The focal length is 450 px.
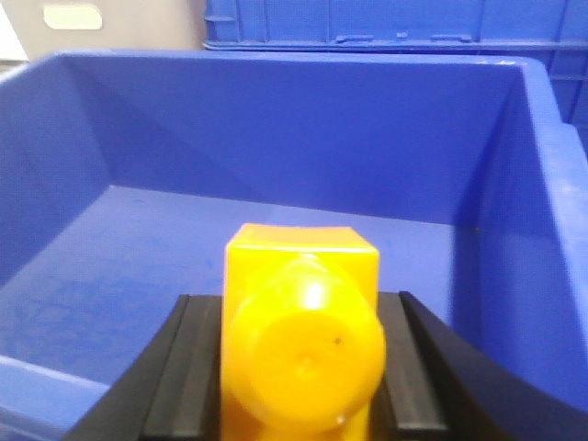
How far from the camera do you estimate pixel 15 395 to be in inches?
6.14

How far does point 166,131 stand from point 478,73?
32.0 centimetres

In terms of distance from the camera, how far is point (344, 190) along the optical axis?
0.474 m

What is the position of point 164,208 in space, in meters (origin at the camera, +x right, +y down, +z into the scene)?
(-0.148, 0.003, 0.526)

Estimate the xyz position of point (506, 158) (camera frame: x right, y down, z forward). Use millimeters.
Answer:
(164, -36, 348)

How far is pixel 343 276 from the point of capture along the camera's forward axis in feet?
0.293

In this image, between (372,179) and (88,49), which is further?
(88,49)

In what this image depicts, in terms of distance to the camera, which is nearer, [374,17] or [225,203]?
[374,17]

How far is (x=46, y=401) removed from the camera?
15.3cm

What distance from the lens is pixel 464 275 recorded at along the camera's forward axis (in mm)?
403

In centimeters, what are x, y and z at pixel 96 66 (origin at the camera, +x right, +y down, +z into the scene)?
(-20.7, -14.7, 48.1)

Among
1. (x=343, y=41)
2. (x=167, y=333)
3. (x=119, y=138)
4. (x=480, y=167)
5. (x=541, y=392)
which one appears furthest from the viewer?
(x=119, y=138)

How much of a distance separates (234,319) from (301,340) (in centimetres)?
1.3

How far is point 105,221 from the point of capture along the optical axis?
0.517 meters

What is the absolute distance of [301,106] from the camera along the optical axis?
0.436 m

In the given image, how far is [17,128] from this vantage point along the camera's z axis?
17.51 inches

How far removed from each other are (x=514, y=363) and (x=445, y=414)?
199mm

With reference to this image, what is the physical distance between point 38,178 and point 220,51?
0.231 m

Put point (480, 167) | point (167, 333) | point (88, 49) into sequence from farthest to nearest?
point (88, 49)
point (480, 167)
point (167, 333)

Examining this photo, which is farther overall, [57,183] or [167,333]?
[57,183]

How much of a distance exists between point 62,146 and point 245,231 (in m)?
0.467

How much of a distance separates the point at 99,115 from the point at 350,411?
0.515 metres

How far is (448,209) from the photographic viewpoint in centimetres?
44.9
